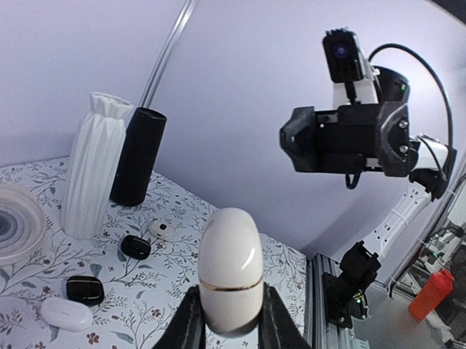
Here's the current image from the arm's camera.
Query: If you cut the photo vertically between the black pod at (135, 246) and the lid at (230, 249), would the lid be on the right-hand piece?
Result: yes
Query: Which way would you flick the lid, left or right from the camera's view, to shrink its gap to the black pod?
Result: left
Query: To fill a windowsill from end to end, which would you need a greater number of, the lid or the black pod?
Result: the lid
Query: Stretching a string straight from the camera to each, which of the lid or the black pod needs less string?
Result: the lid
